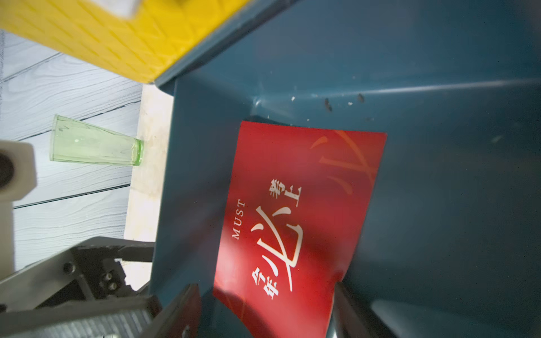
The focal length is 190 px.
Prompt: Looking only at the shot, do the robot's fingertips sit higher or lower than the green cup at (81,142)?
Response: The robot's fingertips are lower in the shot.

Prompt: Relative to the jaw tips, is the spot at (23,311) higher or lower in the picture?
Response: In the picture, the spot at (23,311) appears lower than the jaw tips.

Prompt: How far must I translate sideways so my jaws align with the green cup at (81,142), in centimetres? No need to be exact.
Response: Looks like 35 cm to the left.

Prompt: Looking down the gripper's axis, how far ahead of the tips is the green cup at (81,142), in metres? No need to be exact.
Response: Looks like 0.28 m.

